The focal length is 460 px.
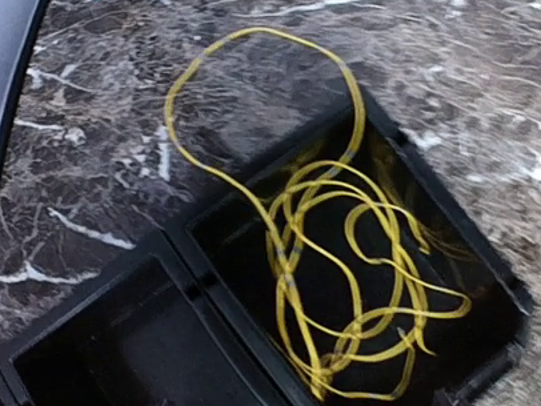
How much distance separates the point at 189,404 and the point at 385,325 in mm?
132

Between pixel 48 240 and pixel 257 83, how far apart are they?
7.24 inches

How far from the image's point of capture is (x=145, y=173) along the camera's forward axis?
0.301 meters

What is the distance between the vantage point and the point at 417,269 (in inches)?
10.70

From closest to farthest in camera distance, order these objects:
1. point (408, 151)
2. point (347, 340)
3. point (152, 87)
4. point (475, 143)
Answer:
1. point (408, 151)
2. point (347, 340)
3. point (475, 143)
4. point (152, 87)

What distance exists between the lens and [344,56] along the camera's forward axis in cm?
30.8

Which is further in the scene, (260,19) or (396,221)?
(260,19)

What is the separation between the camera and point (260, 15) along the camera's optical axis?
0.319 m

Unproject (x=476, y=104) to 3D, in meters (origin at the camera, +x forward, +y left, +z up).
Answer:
(0.295, -0.145, 0.069)

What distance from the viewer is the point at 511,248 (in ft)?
0.902

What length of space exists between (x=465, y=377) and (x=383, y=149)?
0.134m

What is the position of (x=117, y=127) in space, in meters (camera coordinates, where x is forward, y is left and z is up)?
(0.309, 0.108, 0.053)

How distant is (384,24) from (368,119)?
5.36 inches

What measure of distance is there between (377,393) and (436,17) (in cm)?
26.9

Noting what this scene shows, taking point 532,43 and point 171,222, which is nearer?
point 171,222

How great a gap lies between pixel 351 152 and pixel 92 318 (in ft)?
0.556

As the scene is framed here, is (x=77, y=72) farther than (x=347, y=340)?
Yes

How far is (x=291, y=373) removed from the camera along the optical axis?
0.195 metres

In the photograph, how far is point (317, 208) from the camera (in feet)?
0.929

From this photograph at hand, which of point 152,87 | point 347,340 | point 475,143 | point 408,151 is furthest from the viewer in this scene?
point 152,87

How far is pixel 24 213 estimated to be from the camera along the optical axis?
301 millimetres

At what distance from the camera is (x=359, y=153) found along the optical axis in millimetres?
255

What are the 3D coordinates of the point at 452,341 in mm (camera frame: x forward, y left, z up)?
(264, -113, -88)
